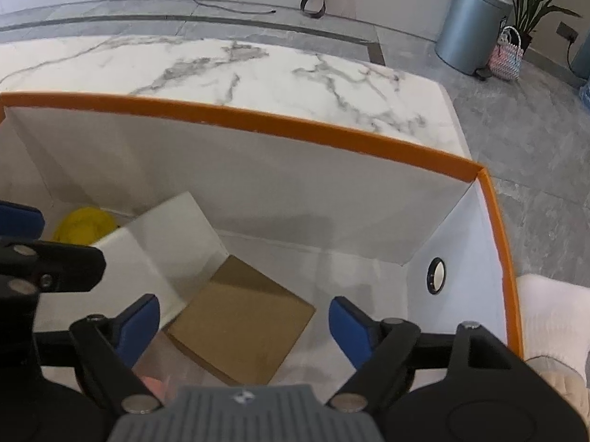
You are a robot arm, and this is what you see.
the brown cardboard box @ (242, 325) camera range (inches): 7.0
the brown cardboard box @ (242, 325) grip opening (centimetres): 5.7
